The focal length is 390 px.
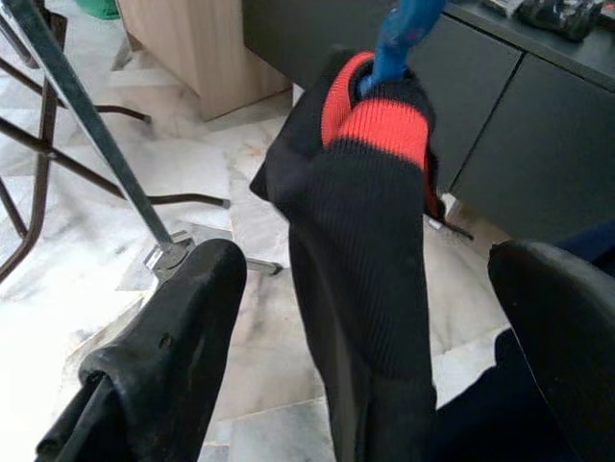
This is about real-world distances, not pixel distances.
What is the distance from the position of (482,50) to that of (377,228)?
2.191 ft

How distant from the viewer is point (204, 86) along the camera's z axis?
1203 mm

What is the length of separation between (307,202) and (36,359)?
925 mm

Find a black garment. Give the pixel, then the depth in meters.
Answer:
[370, 242], 0.080 meters

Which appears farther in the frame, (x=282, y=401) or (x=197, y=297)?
(x=282, y=401)

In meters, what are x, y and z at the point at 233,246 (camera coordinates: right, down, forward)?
(-0.019, 0.005, 0.095)

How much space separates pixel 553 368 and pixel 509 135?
0.688 metres

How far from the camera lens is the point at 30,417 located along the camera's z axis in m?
0.715

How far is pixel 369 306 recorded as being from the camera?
0.262 feet

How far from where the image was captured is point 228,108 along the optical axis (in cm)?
132.4

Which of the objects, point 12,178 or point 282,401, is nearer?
point 282,401

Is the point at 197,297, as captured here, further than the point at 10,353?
No

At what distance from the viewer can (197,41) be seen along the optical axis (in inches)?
42.61

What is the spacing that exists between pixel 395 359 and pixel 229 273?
40 mm

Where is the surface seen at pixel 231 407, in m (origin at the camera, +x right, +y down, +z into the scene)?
(-0.154, 0.355, 0.752)

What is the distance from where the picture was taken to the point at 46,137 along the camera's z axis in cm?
70.1

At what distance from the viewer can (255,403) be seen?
75.9 cm

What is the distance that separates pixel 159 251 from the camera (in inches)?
22.97
